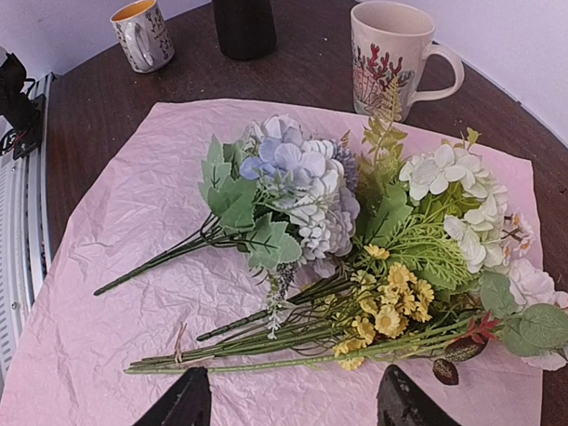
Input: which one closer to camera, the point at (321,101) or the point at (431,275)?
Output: The point at (431,275).
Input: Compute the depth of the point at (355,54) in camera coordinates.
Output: About 316 mm.
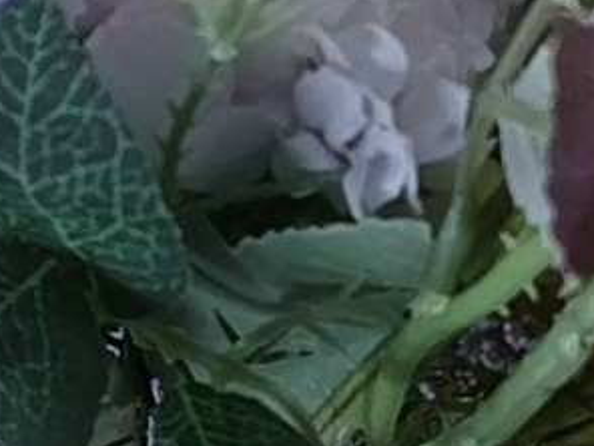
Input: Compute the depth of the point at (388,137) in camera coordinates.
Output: About 60 mm.
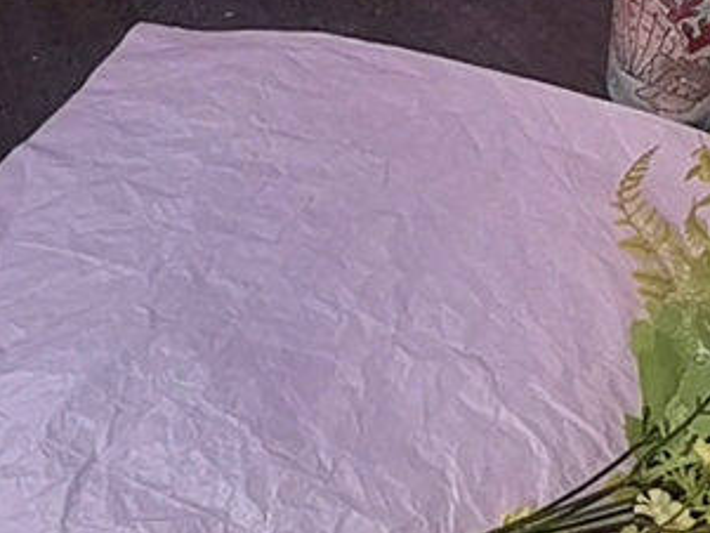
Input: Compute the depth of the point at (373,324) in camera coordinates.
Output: About 331 mm.
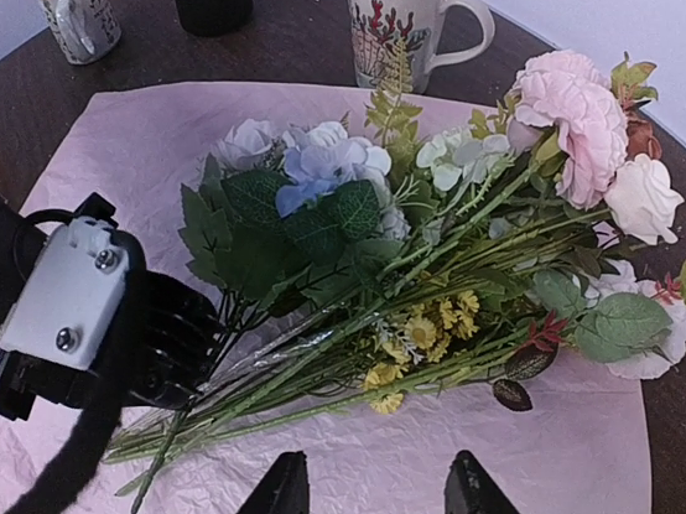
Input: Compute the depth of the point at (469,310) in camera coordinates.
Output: About 258 mm.
